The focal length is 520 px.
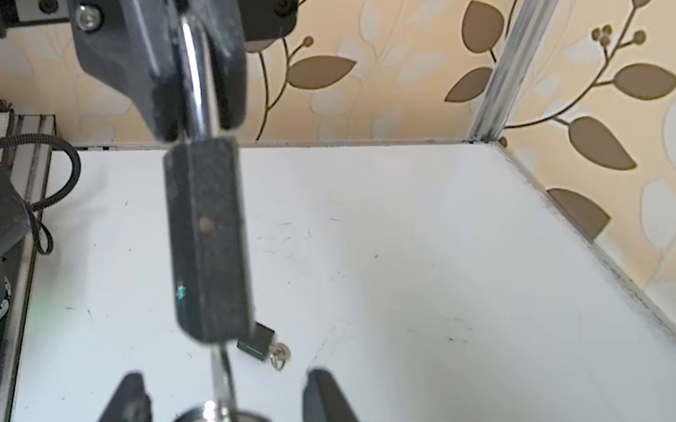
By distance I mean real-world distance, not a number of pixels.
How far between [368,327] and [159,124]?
53.1 cm

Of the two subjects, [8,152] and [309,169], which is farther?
[309,169]

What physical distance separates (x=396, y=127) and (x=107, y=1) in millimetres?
834

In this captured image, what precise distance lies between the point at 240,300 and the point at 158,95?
33 millimetres

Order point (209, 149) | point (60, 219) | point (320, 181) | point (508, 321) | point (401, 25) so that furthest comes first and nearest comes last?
point (401, 25)
point (320, 181)
point (508, 321)
point (60, 219)
point (209, 149)

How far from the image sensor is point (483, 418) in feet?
1.846

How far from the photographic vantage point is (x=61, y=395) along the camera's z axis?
0.450m

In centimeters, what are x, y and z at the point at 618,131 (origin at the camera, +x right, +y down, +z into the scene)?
(36.3, -10.8, 78.5)

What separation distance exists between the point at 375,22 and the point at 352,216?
0.932ft

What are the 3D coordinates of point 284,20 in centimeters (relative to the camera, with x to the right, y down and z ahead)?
(-1.7, -5.8, 16.4)

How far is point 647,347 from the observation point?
0.690 metres

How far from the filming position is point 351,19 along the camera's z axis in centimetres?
76.9

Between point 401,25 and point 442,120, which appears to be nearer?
point 401,25

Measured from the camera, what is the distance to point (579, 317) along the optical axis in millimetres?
696

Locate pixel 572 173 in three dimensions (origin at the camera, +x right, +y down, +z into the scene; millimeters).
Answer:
(331, -62, 860)

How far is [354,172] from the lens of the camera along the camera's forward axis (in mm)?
787

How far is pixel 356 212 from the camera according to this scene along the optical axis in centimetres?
72.4

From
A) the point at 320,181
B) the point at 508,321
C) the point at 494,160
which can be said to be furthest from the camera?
the point at 494,160

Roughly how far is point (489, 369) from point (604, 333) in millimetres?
165

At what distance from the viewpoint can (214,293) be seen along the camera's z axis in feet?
0.260

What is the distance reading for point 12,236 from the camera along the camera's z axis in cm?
41.9

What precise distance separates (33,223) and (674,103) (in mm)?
767
